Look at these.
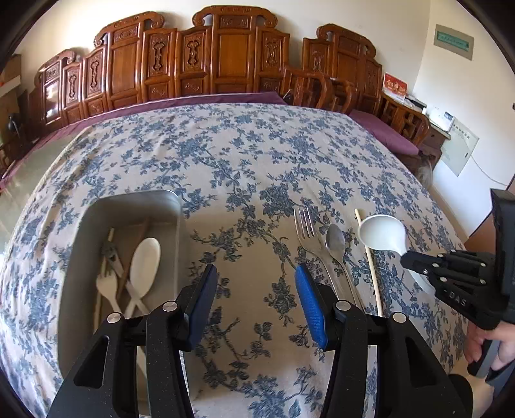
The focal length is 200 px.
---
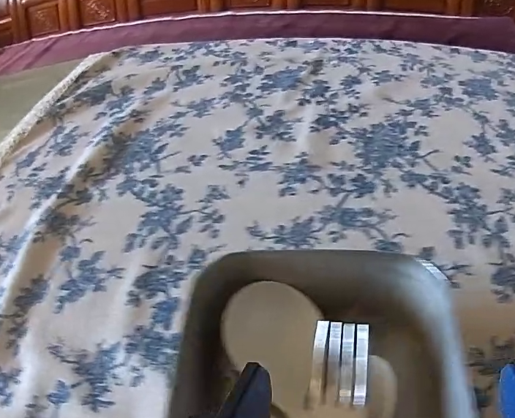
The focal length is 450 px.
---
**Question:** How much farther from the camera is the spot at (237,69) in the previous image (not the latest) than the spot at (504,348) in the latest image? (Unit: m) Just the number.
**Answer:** 0.743

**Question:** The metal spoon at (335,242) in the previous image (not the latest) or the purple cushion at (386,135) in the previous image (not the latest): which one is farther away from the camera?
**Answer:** purple cushion

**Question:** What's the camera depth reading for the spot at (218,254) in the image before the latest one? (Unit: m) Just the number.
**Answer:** 0.215

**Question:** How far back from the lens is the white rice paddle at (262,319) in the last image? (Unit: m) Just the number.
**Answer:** 0.220

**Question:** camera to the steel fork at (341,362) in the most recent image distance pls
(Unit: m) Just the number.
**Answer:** 0.194

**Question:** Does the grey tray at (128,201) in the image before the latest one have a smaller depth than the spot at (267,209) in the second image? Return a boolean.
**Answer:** True

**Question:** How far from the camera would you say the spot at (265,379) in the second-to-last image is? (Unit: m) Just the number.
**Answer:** 0.133

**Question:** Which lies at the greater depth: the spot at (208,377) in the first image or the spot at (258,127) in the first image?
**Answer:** spot at (258,127) in the first image

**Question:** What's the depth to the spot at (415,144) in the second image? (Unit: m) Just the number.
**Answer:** 0.391

